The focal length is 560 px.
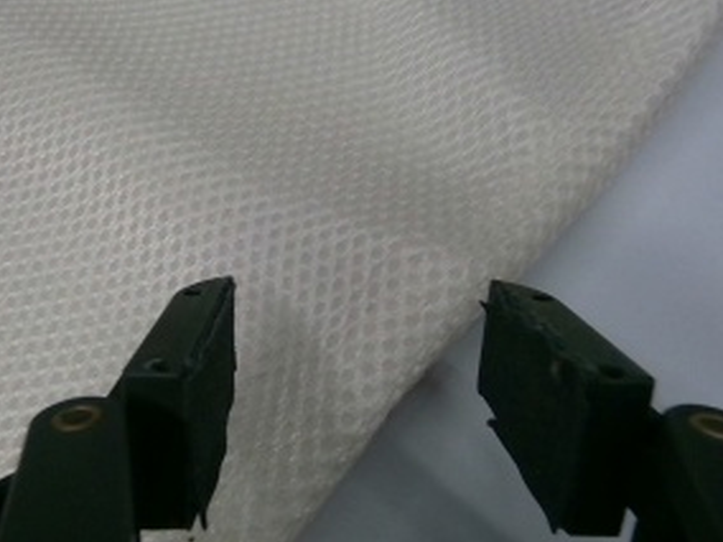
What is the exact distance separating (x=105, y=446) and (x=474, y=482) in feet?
0.287

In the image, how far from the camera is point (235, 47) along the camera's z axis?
15.9 centimetres

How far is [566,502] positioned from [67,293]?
100 millimetres

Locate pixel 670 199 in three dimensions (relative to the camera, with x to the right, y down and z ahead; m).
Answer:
(0.077, -0.018, 0.146)

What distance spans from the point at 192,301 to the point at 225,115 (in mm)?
78

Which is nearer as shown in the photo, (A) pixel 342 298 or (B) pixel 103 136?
(A) pixel 342 298

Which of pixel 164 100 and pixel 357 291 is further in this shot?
pixel 164 100

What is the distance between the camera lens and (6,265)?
4.57 inches

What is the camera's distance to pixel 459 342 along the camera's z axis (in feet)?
0.387

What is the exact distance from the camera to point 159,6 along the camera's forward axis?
16.2 centimetres

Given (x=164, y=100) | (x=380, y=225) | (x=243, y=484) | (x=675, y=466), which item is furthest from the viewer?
(x=164, y=100)

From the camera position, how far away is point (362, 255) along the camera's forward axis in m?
0.109

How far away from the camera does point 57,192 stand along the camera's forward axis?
13.1cm

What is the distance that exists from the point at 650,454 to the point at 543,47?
12.6 centimetres

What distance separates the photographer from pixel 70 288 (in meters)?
0.113

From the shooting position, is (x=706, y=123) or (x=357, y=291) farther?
(x=706, y=123)

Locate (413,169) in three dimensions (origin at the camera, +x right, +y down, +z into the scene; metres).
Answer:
(0.012, -0.024, 0.131)

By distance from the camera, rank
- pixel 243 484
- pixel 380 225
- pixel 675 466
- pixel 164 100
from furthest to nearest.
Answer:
pixel 164 100 > pixel 380 225 > pixel 243 484 > pixel 675 466

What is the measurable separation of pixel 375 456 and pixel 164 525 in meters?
0.062

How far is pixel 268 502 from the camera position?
0.091 meters

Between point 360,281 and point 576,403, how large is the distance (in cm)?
4.7

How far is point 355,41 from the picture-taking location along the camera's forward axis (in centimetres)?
16.1

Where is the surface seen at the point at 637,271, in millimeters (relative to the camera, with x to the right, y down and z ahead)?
(66, 0, 140)
